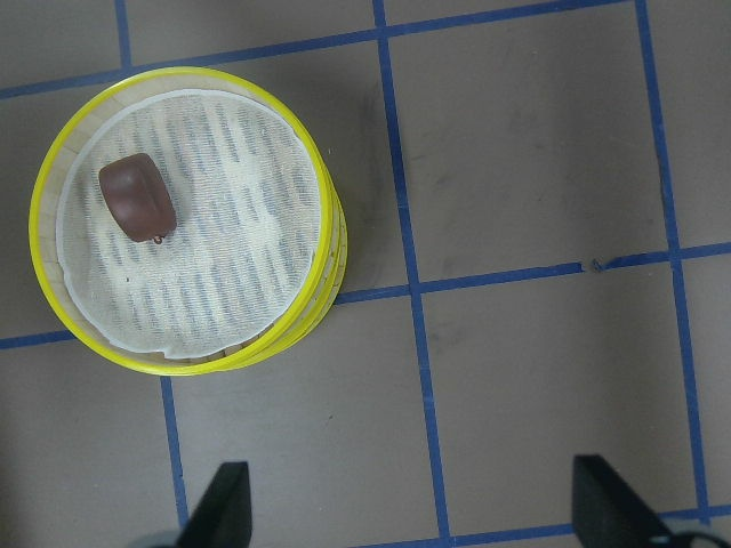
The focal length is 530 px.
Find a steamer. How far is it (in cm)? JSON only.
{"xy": [217, 262], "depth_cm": 40.6}
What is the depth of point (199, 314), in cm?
40.5
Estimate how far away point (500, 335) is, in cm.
48.6
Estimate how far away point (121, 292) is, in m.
0.406
